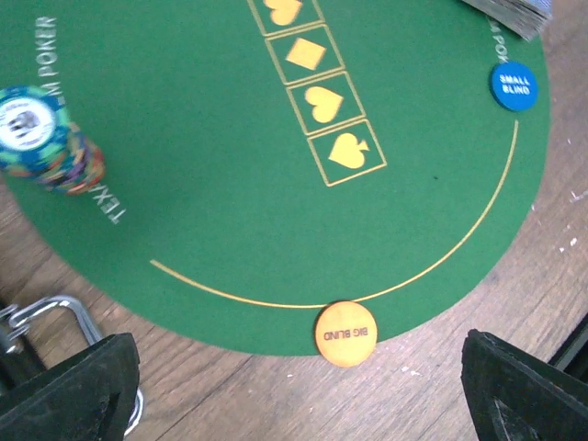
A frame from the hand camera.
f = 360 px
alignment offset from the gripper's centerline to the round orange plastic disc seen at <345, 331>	right 36 millimetres, down 118 millimetres
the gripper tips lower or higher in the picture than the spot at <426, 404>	higher
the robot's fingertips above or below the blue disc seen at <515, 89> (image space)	below
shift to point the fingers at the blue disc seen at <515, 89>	right 203 millimetres, up 45 millimetres
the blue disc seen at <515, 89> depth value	333 millimetres
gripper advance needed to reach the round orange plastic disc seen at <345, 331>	143 millimetres
